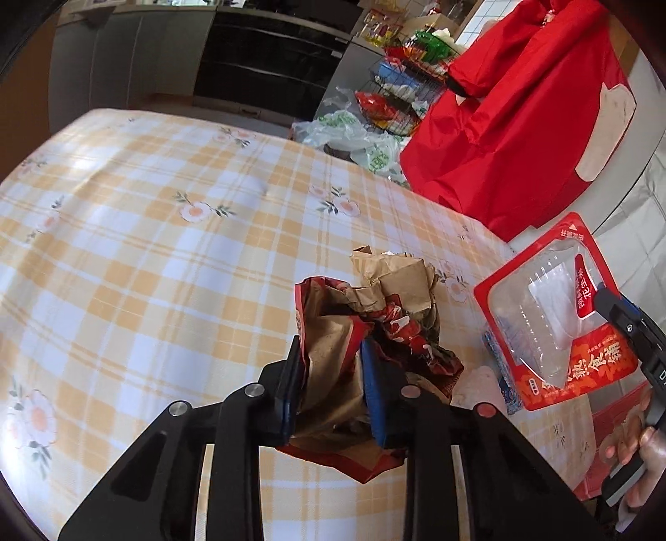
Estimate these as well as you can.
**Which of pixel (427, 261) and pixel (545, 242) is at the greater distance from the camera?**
pixel (427, 261)

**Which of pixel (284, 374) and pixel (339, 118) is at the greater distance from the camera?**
pixel (339, 118)

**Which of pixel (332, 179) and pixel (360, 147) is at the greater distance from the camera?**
pixel (360, 147)

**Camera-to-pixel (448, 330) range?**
25.3cm

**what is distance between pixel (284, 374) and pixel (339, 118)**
115.1cm

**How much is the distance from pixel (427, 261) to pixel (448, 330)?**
9.8cm

